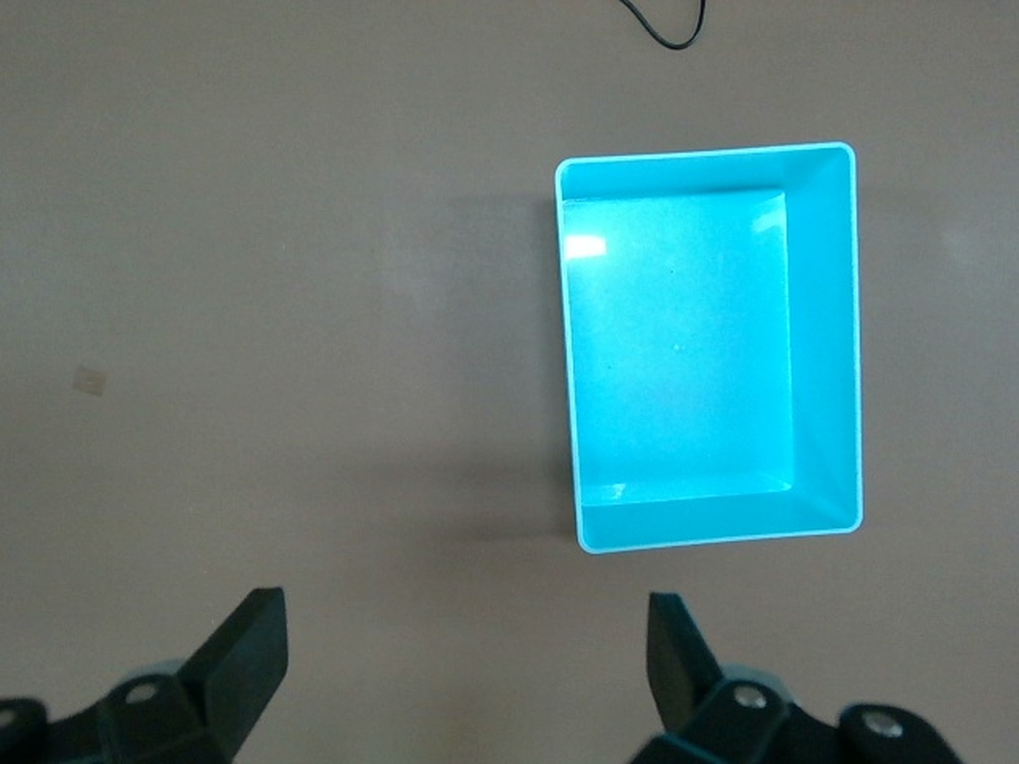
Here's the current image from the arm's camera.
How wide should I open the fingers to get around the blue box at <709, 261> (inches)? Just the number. 9.8
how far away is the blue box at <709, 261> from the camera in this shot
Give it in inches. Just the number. 23.4
